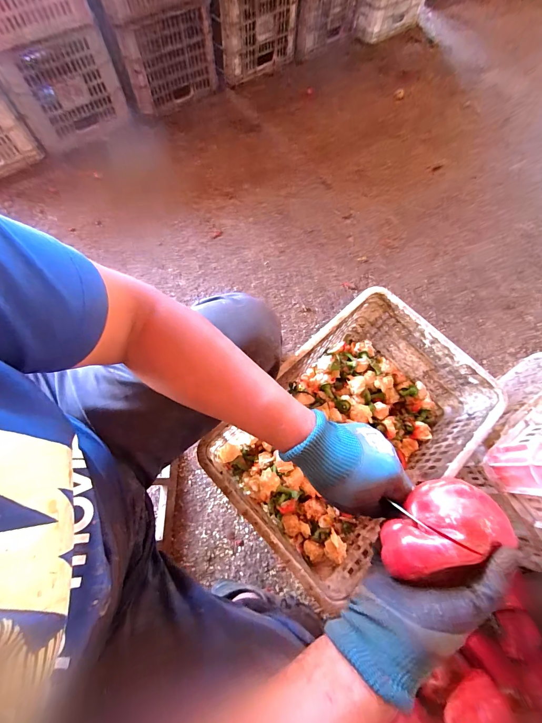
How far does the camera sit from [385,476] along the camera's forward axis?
0.306m

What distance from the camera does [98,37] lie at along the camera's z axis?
0.934 meters

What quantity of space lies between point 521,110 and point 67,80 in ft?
5.736

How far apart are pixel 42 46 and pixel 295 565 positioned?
1.465m

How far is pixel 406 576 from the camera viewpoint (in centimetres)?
27.0

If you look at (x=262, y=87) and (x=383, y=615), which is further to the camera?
(x=262, y=87)

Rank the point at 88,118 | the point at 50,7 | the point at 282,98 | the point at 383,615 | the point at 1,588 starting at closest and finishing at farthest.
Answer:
1. the point at 1,588
2. the point at 383,615
3. the point at 50,7
4. the point at 88,118
5. the point at 282,98

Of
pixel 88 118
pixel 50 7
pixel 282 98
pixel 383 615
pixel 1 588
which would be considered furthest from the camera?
pixel 282 98

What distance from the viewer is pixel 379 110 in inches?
48.92

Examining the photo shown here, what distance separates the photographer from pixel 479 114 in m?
1.307

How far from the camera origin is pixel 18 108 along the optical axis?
0.976m

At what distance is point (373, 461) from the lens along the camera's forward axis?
1.032 feet

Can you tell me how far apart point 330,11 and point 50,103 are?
1144mm

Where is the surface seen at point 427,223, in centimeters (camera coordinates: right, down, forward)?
(54.9, -48.3, 108.6)

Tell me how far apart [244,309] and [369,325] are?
0.463 meters

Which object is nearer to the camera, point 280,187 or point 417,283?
point 417,283

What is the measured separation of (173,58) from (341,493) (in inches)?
57.71

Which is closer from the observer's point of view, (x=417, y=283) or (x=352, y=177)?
(x=417, y=283)

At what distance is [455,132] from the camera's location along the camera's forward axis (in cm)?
126.0

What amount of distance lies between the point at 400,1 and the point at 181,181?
126.0 centimetres

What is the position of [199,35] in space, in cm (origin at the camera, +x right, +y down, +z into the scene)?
(-24.2, -110.8, 105.1)

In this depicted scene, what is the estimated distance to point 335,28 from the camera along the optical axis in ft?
4.294

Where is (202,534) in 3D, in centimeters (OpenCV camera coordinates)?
(-16.4, 41.4, 73.9)
